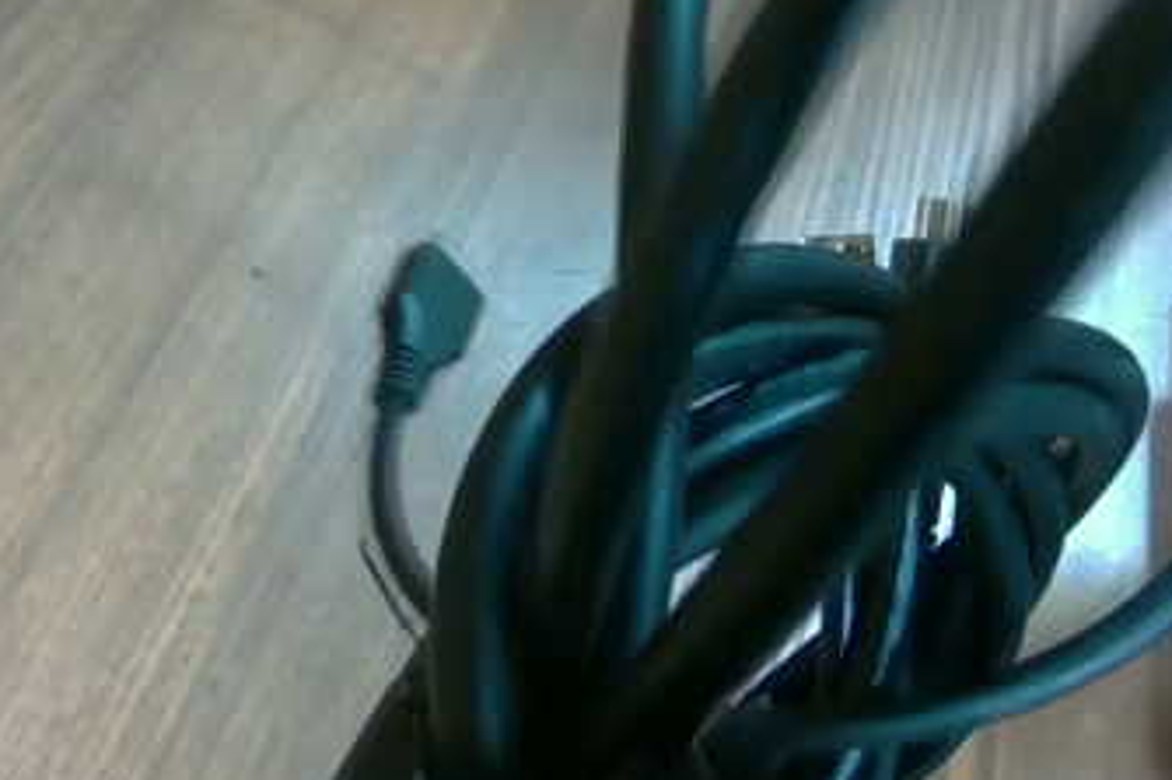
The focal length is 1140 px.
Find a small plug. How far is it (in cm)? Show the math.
Location: (435, 302)
Opposite edges: (383, 317), (465, 350)
Apparent size = √((465 − 383)² + (350 − 317)²) = 88 px
Real size ≈ 3.0 cm
Distance = focal length × real size ÷ apparent size = 1140 × 3.0 ÷ 88 = 38.9 cm
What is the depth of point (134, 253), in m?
0.368
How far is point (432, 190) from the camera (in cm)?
41.5
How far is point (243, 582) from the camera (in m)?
0.336
